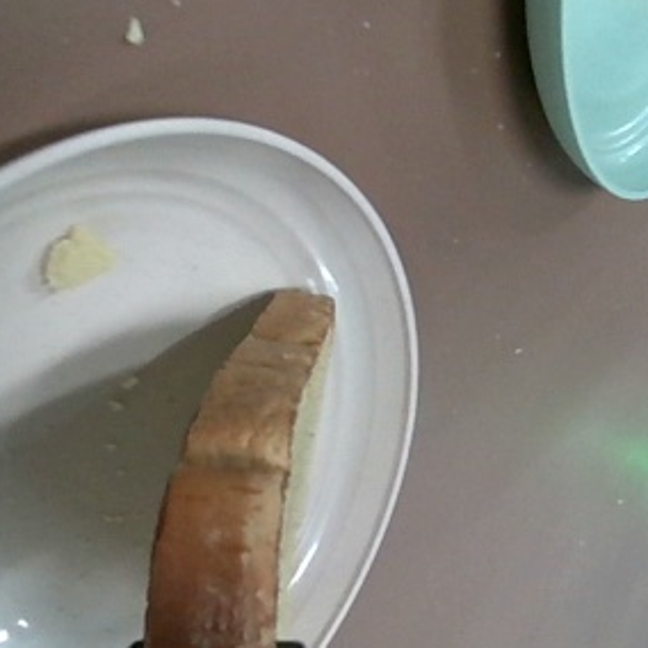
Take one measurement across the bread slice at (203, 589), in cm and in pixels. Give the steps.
Actual span ≈ 1.9 cm
Edge pixels: (150, 581), (277, 600)
Span in pixels = sqrt((277 - 150)^2 + (600 - 581)^2) = 128 px
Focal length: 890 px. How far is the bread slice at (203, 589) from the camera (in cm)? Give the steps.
Distance from the camera = focal length * actual span / span in pixels = 890 * 1.9 / 128 = 13.2 cm
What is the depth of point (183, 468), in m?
0.139
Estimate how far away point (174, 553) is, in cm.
12.9
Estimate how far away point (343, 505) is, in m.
0.297
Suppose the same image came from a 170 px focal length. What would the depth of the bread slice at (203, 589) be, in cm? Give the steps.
Distance from the camera = focal length * actual span / span in pixels = 170 * 1.9 / 128 = 2.5 cm
